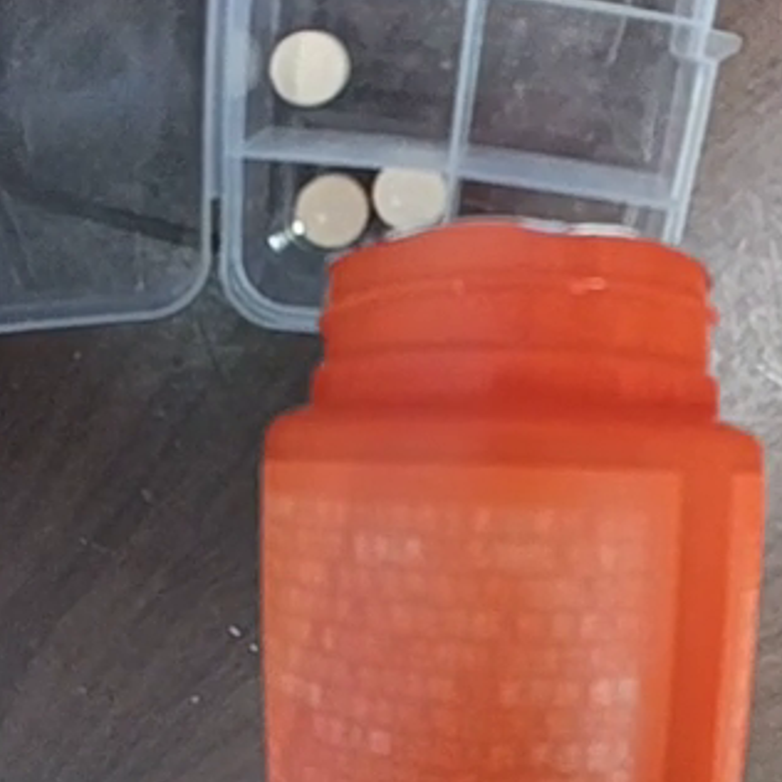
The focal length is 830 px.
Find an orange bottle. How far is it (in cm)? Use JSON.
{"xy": [515, 511], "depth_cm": 6.3}
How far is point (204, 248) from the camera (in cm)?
13.0
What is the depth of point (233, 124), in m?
0.111
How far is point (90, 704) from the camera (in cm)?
19.8
